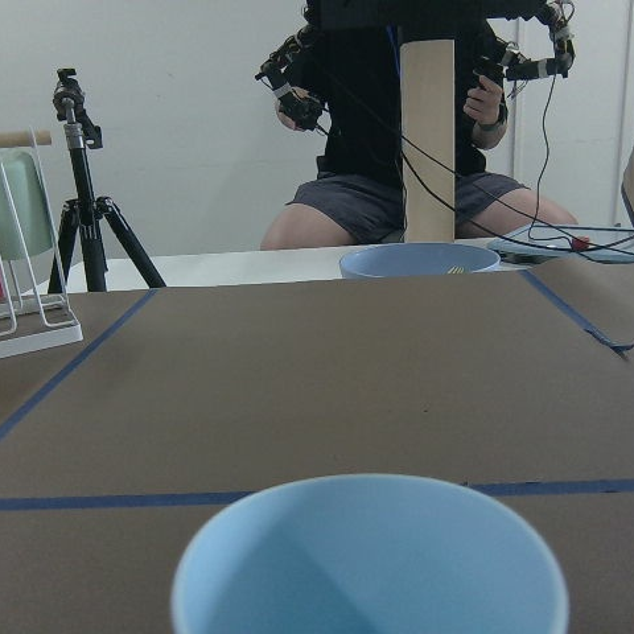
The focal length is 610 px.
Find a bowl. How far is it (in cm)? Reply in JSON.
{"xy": [400, 258], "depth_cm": 83.5}
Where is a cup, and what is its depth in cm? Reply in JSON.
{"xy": [4, 175], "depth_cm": 50.9}
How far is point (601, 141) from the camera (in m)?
2.45
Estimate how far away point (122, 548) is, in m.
0.27
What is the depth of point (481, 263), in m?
0.78
